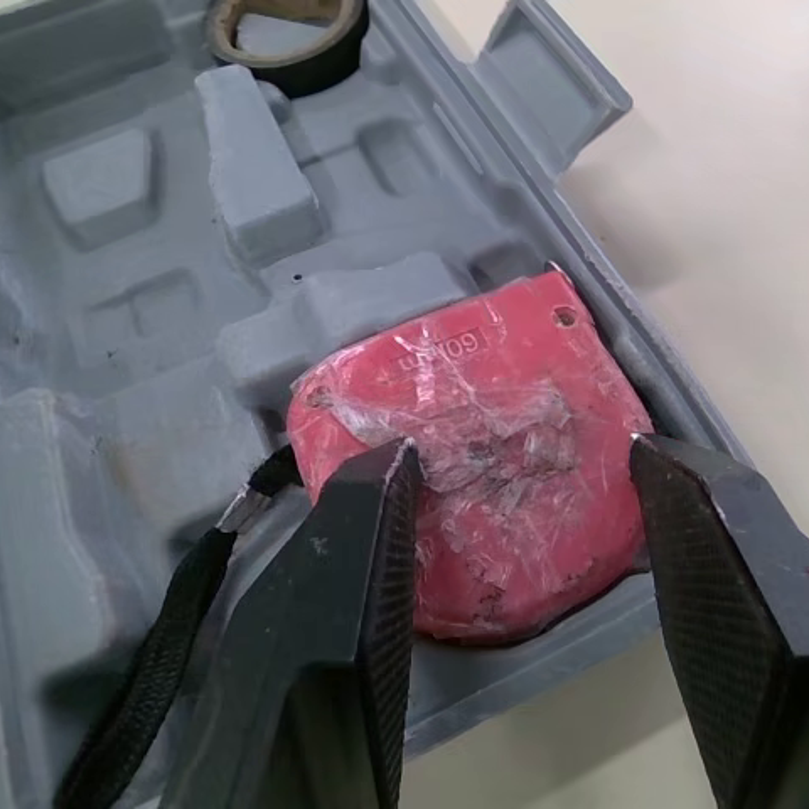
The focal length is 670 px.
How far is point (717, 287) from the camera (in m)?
0.139
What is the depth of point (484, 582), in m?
0.098
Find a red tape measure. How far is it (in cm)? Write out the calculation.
Pixel: (476, 455)
Edge pixels: (400, 323), (568, 610)
Size in the image = sqrt((568 - 400)^2 + (610 - 323)^2) = 333 px
Real size ≈ 5.5 cm
Depth = focal length * real size / size in the image = 670 * 5.5 / 333 = 11.1 cm
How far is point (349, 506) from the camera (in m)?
0.077
